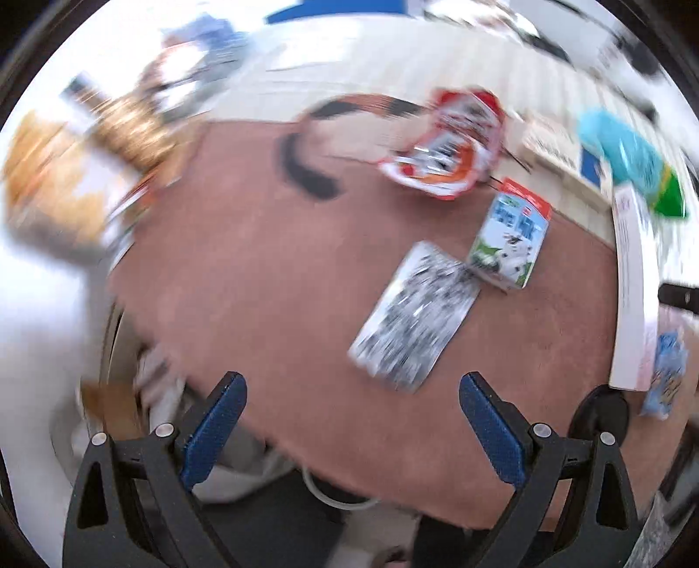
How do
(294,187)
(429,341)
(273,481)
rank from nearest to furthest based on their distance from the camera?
(429,341) < (294,187) < (273,481)

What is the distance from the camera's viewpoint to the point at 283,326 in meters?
0.239

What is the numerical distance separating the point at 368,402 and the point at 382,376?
0.025 m

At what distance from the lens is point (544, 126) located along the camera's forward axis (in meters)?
0.226

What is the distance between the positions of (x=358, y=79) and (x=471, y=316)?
0.347m

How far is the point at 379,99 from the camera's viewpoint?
27.3 centimetres

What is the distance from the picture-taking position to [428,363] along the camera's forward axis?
0.695 ft

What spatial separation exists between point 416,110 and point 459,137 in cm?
6.8

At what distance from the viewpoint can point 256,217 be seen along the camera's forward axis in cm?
26.5

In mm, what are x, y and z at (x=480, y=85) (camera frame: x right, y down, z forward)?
(179, -300, 260)

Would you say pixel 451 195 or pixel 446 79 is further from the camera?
pixel 446 79

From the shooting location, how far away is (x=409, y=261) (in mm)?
231

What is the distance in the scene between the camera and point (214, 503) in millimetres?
494

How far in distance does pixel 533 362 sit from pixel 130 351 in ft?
2.906

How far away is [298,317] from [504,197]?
0.724ft

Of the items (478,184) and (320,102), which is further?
(320,102)

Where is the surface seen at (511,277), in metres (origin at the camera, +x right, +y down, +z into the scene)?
(0.135, -0.018, 0.202)

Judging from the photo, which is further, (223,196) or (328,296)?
(223,196)

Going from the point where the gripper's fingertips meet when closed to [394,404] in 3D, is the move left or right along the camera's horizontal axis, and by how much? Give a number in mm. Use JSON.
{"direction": "right", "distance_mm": 34}

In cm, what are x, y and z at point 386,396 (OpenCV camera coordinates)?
(2.7, 8.2, 21.4)

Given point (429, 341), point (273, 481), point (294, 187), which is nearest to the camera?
point (429, 341)

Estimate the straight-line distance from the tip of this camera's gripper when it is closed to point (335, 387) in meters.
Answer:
0.102

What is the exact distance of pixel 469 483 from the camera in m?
0.186

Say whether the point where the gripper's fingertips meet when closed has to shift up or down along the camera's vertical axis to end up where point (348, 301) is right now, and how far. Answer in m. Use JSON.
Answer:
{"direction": "up", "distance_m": 0.031}

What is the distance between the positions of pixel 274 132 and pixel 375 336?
0.915 ft

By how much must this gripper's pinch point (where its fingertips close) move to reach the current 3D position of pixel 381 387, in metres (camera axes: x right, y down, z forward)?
(0.023, 0.040, 0.085)

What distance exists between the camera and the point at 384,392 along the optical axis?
21.5cm
